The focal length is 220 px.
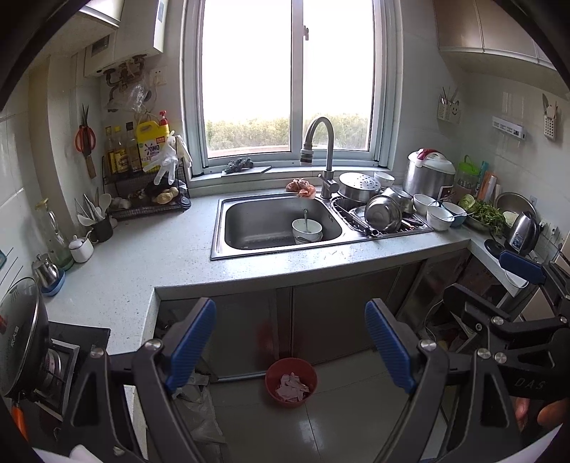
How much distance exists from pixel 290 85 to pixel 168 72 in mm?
533

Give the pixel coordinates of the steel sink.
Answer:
[246,249]

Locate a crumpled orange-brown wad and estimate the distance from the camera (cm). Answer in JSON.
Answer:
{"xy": [301, 186], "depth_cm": 88.7}

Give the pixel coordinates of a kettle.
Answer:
[524,233]

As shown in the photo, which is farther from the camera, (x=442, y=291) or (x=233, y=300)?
(x=442, y=291)

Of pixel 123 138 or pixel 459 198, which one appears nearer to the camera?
pixel 123 138

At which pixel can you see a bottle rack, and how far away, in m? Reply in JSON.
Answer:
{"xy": [146, 177], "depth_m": 0.732}

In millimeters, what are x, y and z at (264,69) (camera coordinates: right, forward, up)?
(-101, 741, 746)

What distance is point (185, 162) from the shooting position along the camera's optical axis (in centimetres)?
74.2

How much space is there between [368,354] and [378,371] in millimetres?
119

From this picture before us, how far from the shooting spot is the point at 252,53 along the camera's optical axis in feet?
2.24

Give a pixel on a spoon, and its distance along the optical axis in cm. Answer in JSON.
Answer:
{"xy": [305, 218], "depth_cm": 90.1}

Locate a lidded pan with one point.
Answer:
[21,335]

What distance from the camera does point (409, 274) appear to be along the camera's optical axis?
680 millimetres

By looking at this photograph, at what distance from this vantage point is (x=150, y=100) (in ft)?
1.95

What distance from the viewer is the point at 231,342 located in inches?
26.22

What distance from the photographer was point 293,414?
76.1 centimetres

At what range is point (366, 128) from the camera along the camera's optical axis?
1.04 metres

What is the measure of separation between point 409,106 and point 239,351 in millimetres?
1350

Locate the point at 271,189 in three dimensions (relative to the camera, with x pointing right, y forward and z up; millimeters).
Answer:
(-71, 952, 221)

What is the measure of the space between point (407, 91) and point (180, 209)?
46.89 inches

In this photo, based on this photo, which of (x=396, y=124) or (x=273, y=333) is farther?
(x=396, y=124)

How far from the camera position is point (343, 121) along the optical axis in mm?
987
